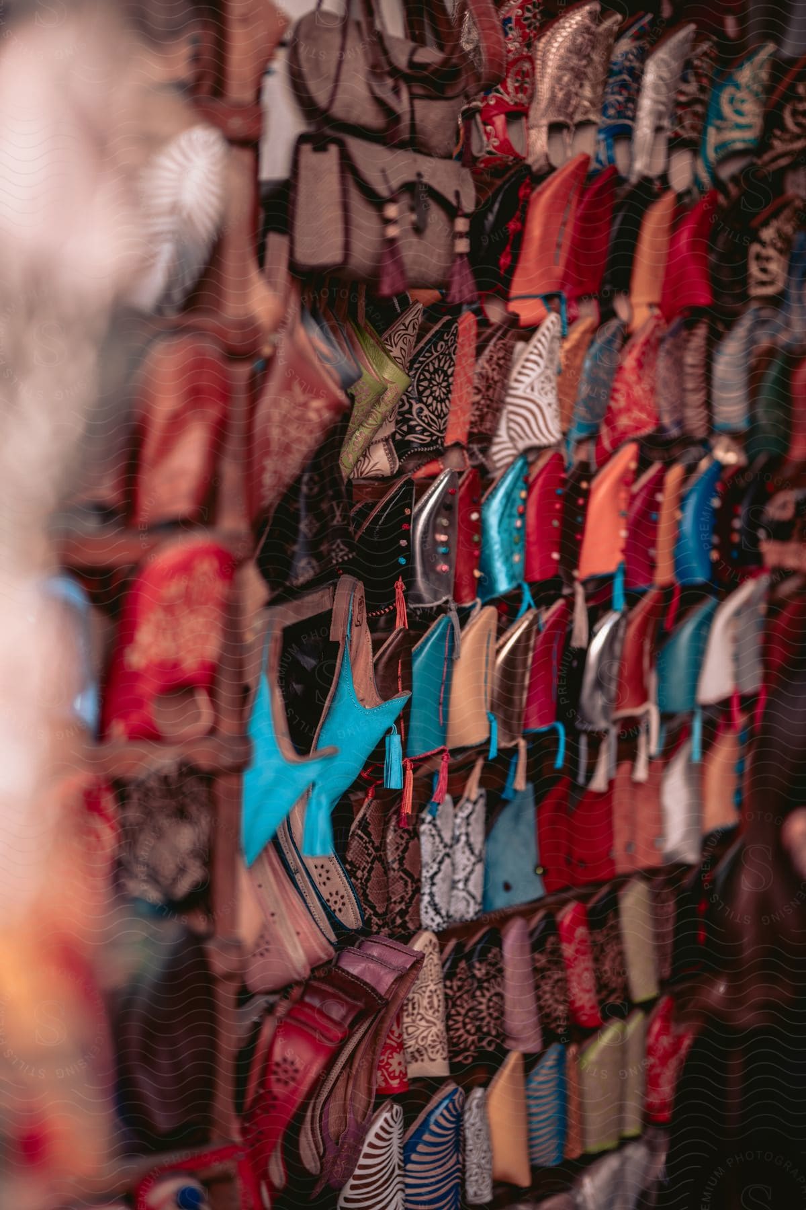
The camera depth at the bag flap at (x=408, y=173) is 6.3 feet.
The physical length of the tassel at (x=461, y=264) comes to roughly 0.5 feet.
The leather handbag at (x=376, y=212) is roughly 0.7 feet across.
